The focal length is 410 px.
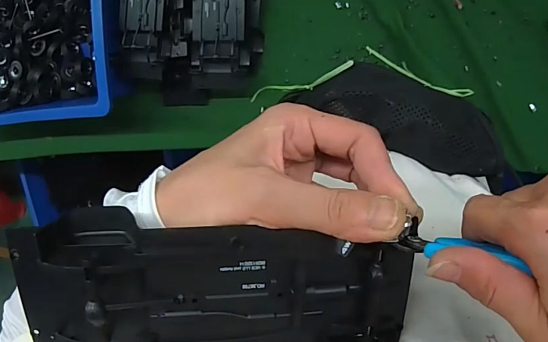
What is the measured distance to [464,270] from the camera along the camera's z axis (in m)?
0.15

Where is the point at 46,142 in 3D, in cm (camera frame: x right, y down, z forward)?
(-46.0, -7.5, 75.2)

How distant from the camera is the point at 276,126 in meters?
0.20

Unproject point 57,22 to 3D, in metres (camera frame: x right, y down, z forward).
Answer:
(-0.353, -0.267, 0.595)

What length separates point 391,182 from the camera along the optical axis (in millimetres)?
185

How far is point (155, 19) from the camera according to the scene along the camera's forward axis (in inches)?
20.54

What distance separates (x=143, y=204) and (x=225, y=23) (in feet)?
1.34

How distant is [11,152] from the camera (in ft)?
2.64

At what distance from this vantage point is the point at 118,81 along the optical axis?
59.8 cm

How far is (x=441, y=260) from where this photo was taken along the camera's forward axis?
153mm

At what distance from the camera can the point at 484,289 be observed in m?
0.14

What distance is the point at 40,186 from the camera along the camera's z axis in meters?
1.09

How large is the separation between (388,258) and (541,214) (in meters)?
0.08

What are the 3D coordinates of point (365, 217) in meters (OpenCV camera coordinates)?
(0.037, 0.018, 0.163)
